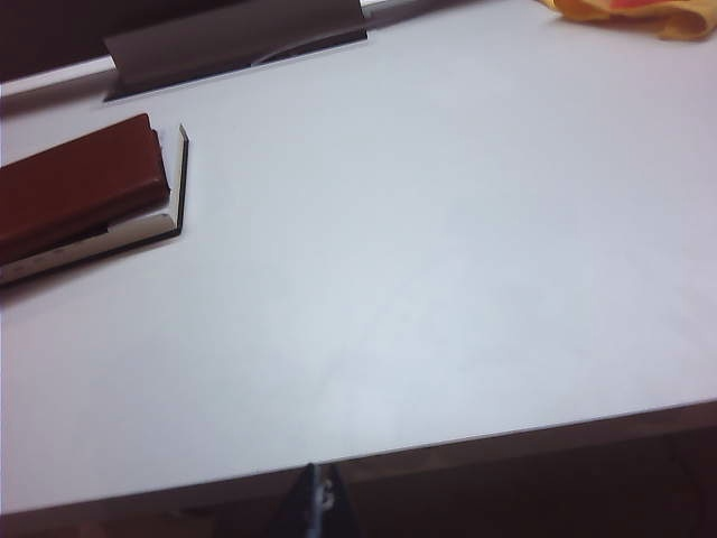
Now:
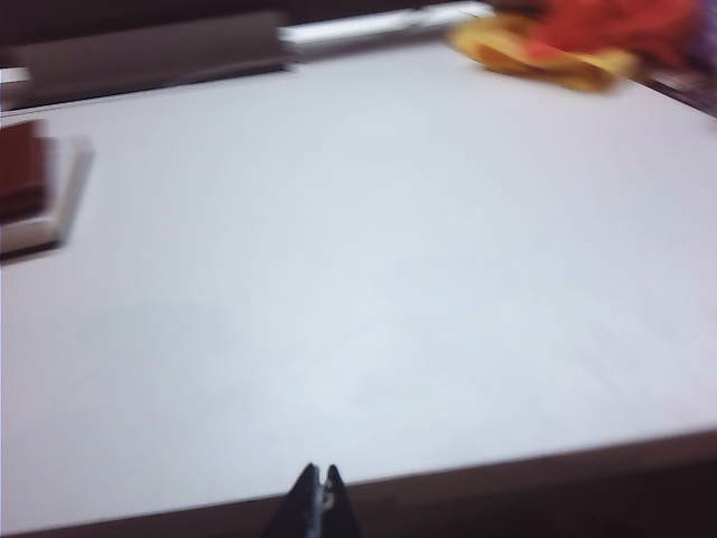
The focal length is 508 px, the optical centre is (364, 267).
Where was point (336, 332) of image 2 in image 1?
[438, 305]
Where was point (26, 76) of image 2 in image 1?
[111, 65]
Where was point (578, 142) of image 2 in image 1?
[667, 95]
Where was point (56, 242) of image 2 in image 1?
[178, 229]
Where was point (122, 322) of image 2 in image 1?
[247, 302]
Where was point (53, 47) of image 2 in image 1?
[134, 36]
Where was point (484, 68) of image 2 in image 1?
[560, 16]
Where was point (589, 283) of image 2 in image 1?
[684, 247]
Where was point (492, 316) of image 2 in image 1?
[587, 285]
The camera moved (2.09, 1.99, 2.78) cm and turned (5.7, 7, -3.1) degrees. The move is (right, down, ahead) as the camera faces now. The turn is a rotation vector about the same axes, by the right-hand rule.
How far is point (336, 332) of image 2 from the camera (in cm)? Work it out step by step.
In image 1: (438, 305)
Lens distortion: small
Corrected for the turn = (438, 305) rotated by (-5.7, -7, 3.1) degrees = (372, 358)
Shift in x = 372 − 336 = 36 px
Pixels from centre = 372 − 364 = 8 px
Depth = (focal length × move right − pixels from centre × move ahead) ÷ shift = (508 × 2.09 − 8 × 2.78) ÷ 36 = (1061.72 − 22.24) ÷ 36 = 1039.48 ÷ 36 = 28.9 cm
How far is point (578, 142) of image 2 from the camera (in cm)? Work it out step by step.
In image 1: (667, 95)
Lens distortion: small
Corrected for the turn = (667, 95) rotated by (-5.7, -7, 3.1) degrees = (588, 172)
Shift in y = 172 − 142 = 30 px
Pixels from centre = 172 − 267 = -95 px
Depth = (focal length × move down − pixels from centre × move ahead) ÷ shift = (508 × 1.99 − (-95) × 2.78) ÷ 30 = (1010.92 − (-264.1)) ÷ 30 = 1275.02 ÷ 30 = 42.5 cm
